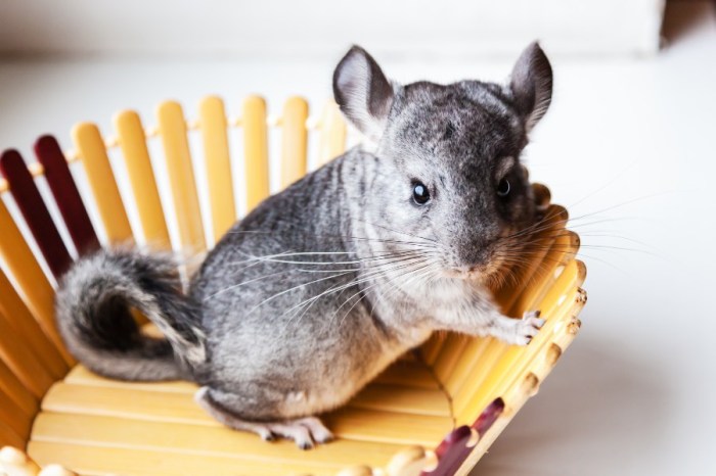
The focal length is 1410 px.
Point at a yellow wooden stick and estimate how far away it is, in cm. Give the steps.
Pixel: (181, 176)
Opposite edges: (167, 101), (194, 252)
Size in pixels = sqrt((194 - 167)^2 + (252 - 101)^2) = 153 px
Physical size: about 7.0 cm
Distance from the camera = focal length * physical size / size in pixels = 1410 * 7.0 / 153 = 64.5 cm
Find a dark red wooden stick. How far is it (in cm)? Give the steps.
Pixel: (66, 194)
Opposite edges: (42, 136), (90, 251)
Size in pixels = sqrt((90 - 42)^2 + (251 - 136)^2) = 125 px
Physical size: about 5.5 cm
Distance from the camera = focal length * physical size / size in pixels = 1410 * 5.5 / 125 = 62.0 cm
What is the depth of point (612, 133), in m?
0.75
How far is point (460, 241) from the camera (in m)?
0.50
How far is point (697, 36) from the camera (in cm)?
82.6
